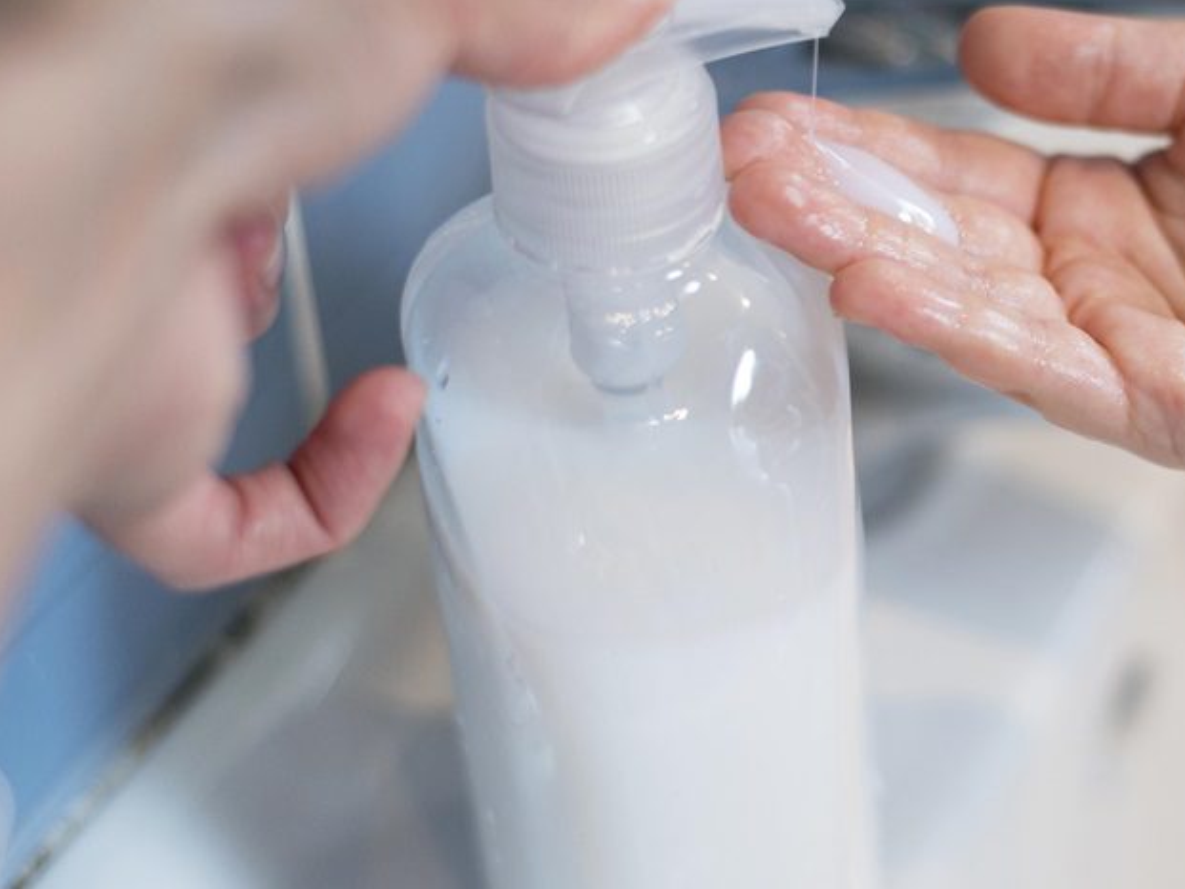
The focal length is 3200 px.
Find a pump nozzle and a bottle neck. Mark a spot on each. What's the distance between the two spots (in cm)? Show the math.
Pump nozzle: at (636, 159), depth ≈ 47.4 cm
Bottle neck: at (609, 174), depth ≈ 47.3 cm
Offset across the image ≈ 0.5 cm
Depth offset = 47.4 − 47.3 = 0.1 cm
Distance = √(offset across the image² + depth offset²) = √(0.5² + 0.1²) = 0.5 cm
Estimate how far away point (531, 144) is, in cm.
47.2
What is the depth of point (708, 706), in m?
0.511
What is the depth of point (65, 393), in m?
0.390
